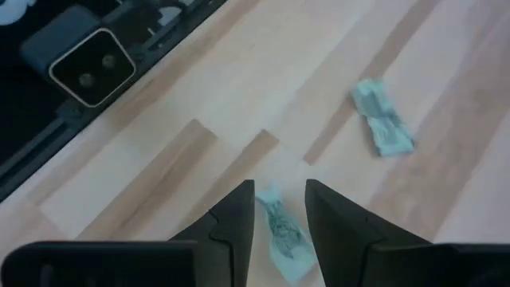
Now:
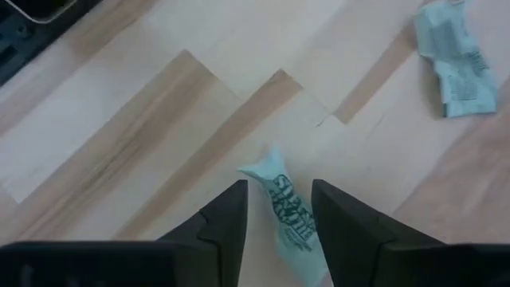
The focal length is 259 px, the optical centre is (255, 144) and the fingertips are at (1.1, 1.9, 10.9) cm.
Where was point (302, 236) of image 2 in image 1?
[288, 247]
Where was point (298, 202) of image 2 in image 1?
[287, 222]
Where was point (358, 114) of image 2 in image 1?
[320, 158]
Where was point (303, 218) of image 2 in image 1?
[289, 233]
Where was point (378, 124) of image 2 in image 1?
[335, 164]
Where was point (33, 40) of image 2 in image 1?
[81, 117]
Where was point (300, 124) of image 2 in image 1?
[280, 167]
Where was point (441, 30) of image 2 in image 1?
[369, 98]
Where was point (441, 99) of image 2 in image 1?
[375, 144]
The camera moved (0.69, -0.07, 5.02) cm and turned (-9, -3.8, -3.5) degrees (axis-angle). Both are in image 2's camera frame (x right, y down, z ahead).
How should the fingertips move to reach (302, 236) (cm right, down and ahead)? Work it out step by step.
In image 1: (288, 247)
Lens distortion: small
Without the rotation = (288, 247) rotated by (9, 3.8, 3.5) degrees = (299, 205)
Disparity in y = 205 - 236 = -31 px
Pixels from centre = 205 - 144 = 61 px
Depth = (focal length · move down - pixels from centre · move ahead) / disparity = (259 · (-0.07) - 61 · 5.02) / (-31) = (-18.13 - 306.22) / (-31) = -324.35 / (-31) = 10.5 cm
Right of the camera = (x - centre x) · depth / focal length = (302 - 255) · 10.5 / 259 = 1.9 cm
Down from the camera = (y - centre y) · depth / focal length = (236 - 144) · 10.5 / 259 = 3.7 cm
From the fingertips = (right, down, depth) - fingertips = (1.9, 3.7, 10.5) - (1.1, 1.9, 10.9) = (0.8, 1.8, -0.4) cm
Between the fingers? maybe
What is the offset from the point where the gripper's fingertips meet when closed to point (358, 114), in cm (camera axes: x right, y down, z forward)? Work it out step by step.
In image 1: (320, 158)
Lens distortion: small
Without the rotation = (320, 158) rotated by (9, 3.8, 3.5) degrees = (339, 122)
Disparity in x = 339 - 358 = -19 px
Pixels from centre = 339 - 255 = 84 px
Depth = (focal length · move right - pixels from centre · move ahead) / disparity = (259 · 0.69 - 84 · 5.02) / (-19) = (178.71 - 421.68) / (-19) = -242.97 / (-19) = 12.8 cm
Right of the camera = (x - centre x) · depth / focal length = (358 - 255) · 12.8 / 259 = 5.1 cm
Down from the camera = (y - centre y) · depth / focal length = (114 - 144) · 12.8 / 259 = -1.5 cm
From the fingertips = (right, down, depth) - fingertips = (5.1, -1.5, 12.8) - (1.1, 1.9, 10.9) = (4.0, -3.4, 1.9) cm
Between the fingers? no
